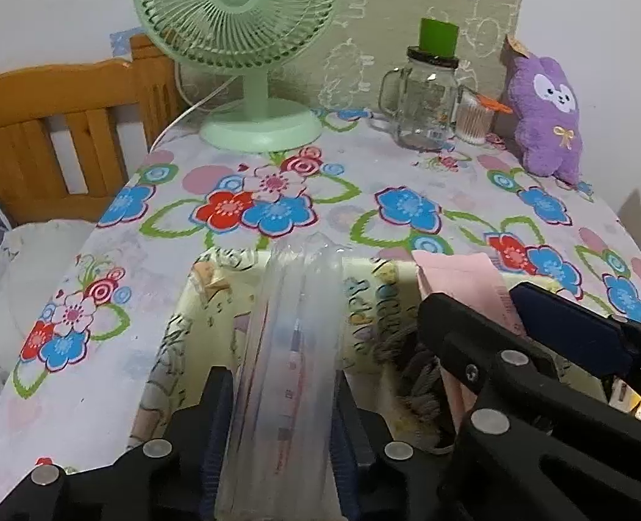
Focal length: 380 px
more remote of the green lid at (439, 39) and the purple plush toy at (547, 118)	the purple plush toy
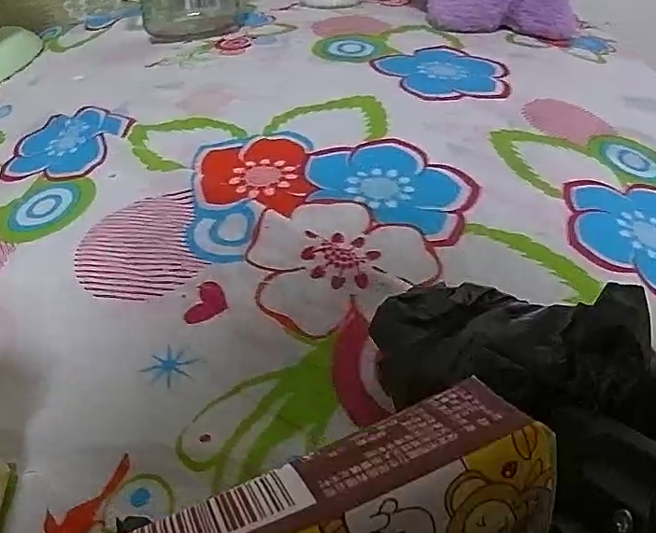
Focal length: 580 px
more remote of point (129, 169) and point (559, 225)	point (129, 169)
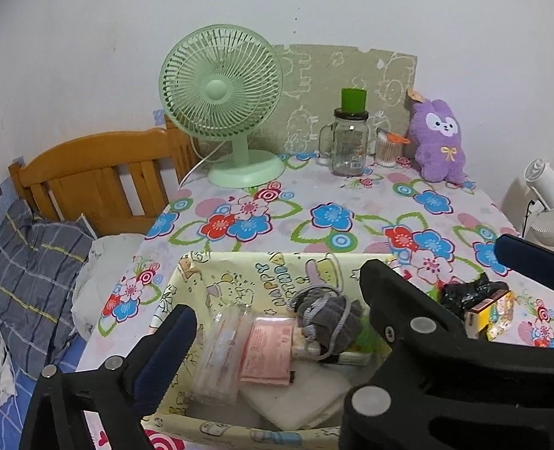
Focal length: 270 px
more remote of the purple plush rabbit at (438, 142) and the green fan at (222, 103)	the purple plush rabbit
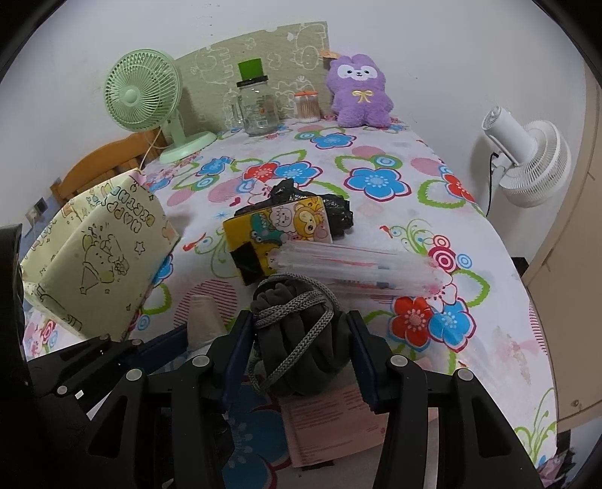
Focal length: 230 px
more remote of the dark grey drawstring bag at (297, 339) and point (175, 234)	point (175, 234)
